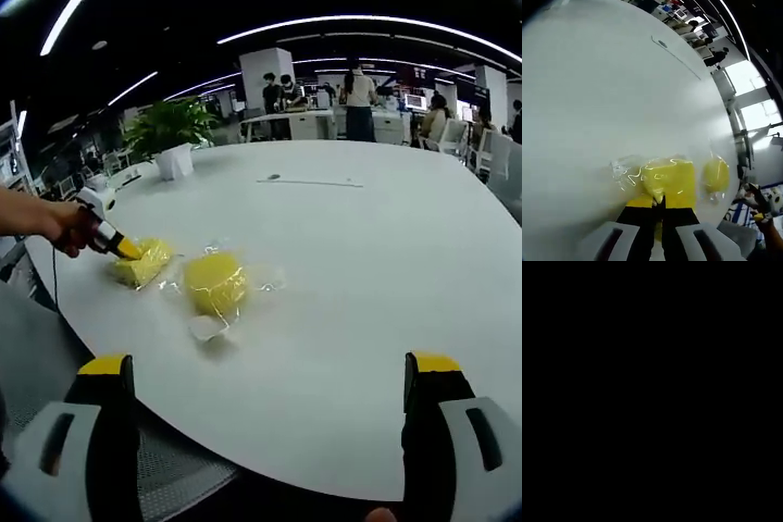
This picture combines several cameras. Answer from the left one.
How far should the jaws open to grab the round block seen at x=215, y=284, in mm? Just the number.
75
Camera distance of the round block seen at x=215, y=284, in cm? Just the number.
25.6
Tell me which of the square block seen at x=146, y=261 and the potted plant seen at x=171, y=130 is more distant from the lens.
potted plant
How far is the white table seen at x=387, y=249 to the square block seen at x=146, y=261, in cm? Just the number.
38.4
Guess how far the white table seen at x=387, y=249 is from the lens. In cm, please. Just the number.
32.2
